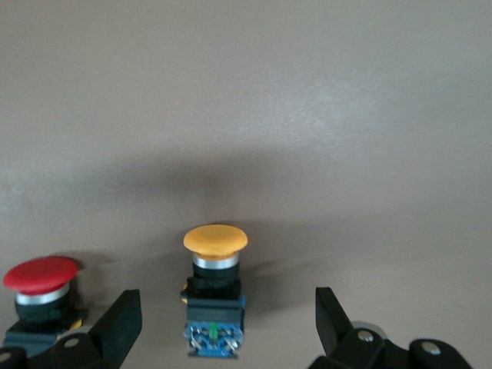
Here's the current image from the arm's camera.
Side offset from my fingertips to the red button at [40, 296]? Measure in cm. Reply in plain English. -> Roughly 12.1 centimetres to the left for the red button at [40, 296].
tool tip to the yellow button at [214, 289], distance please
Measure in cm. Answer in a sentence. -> It measures 2.5 centimetres.
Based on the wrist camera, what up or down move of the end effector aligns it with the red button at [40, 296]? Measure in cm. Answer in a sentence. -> The red button at [40, 296] is 1.3 centimetres down.
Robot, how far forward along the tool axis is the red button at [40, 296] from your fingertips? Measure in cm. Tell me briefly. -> Close to 2.3 centimetres.
